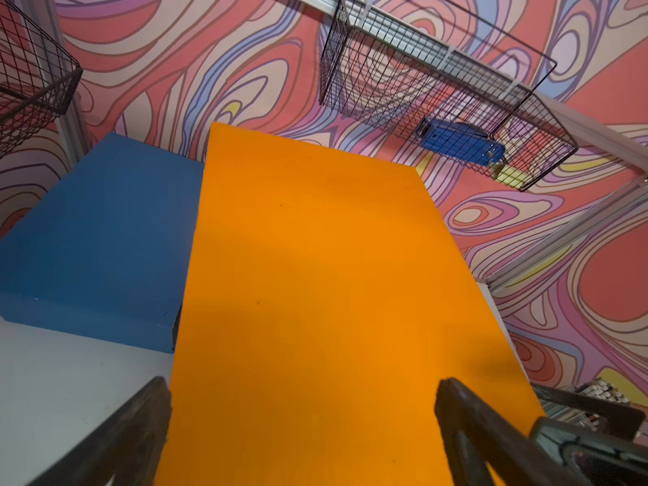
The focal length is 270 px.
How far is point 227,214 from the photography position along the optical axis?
211 millimetres

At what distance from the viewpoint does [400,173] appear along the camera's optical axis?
0.354 metres

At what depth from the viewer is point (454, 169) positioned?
2.156 ft

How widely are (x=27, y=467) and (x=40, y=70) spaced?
0.545 meters

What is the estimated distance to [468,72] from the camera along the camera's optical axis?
46.5 centimetres

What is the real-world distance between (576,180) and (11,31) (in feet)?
3.610

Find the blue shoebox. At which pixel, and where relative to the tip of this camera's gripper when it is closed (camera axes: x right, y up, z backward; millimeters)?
[91,244], offset (-334, 47, -274)

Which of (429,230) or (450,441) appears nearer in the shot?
(450,441)

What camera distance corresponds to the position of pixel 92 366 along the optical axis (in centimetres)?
38.1

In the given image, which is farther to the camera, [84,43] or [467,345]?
[84,43]

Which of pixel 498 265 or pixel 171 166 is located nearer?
pixel 171 166

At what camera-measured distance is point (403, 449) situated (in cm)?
16.7

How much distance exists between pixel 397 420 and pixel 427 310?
3.31 inches

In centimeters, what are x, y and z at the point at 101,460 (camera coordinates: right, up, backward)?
(-5.3, -4.8, -6.0)

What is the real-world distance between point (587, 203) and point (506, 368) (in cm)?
73.6

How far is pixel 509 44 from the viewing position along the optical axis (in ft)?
1.596

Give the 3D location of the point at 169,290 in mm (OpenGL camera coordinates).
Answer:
(-228, -65, -379)

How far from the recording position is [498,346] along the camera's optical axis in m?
0.235
